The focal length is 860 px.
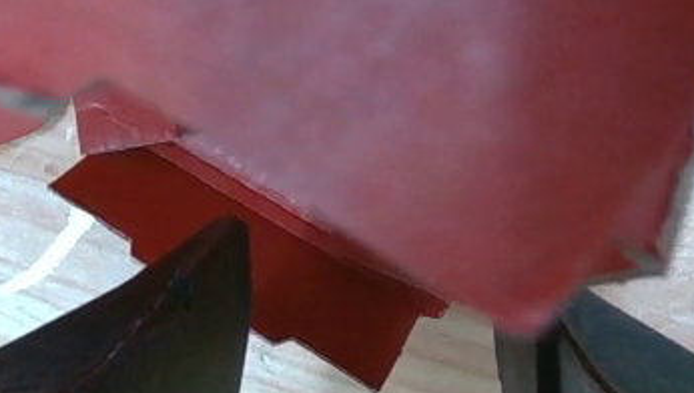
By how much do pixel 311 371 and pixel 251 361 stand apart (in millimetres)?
13

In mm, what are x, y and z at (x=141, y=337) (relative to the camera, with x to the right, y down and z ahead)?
(-22, 15, 95)

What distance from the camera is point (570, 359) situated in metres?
0.09

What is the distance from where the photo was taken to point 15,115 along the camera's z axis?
7.29 inches

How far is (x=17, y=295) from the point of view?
0.635 ft

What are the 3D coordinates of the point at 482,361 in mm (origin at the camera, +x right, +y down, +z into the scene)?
(28, 33, 175)

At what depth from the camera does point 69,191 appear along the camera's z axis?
0.598ft

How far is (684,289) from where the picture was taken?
0.17m

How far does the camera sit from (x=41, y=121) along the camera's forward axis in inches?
7.30

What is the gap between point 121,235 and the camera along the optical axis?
0.593ft

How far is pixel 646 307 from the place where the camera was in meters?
0.17

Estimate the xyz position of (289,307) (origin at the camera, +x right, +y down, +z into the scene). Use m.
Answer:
(-0.010, 0.021, 0.165)

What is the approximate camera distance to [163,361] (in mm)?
101
